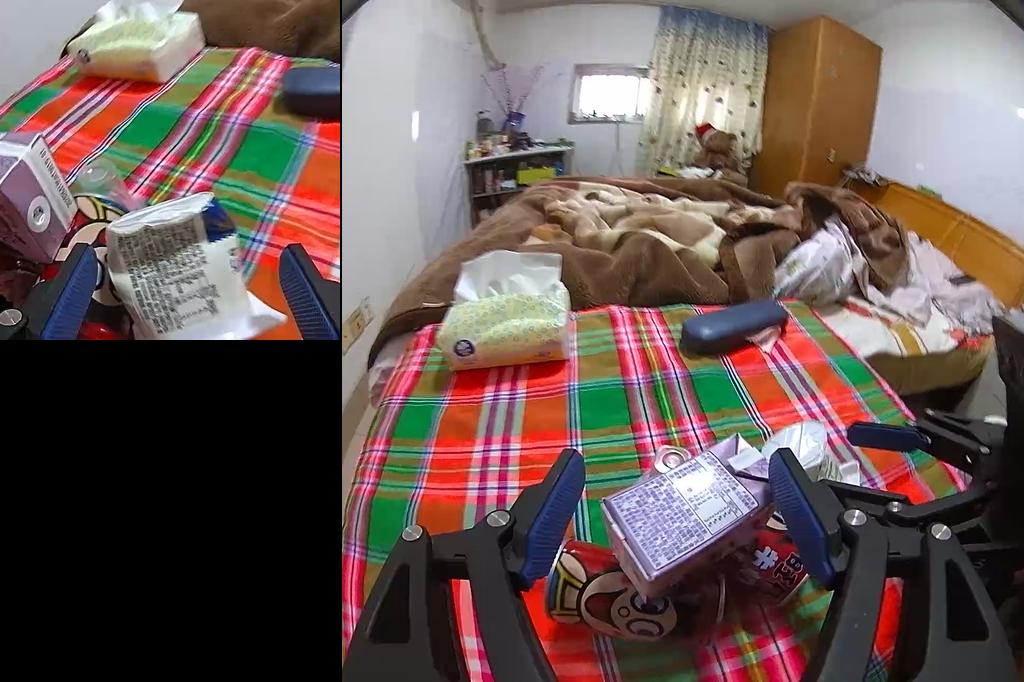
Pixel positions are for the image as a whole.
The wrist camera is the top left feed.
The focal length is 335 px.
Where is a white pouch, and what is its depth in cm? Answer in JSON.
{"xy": [187, 284], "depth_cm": 12.1}
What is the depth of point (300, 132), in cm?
24.9
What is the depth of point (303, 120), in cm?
25.8
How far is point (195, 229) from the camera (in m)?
0.12
